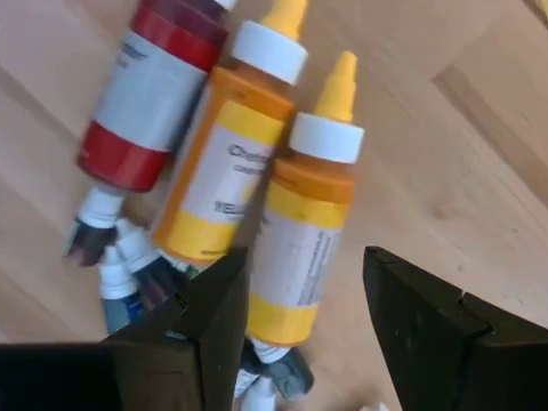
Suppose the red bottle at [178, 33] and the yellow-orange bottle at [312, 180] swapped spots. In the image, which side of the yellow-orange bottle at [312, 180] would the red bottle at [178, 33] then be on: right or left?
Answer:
Right.
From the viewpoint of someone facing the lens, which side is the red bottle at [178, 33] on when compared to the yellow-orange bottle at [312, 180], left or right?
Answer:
Right.
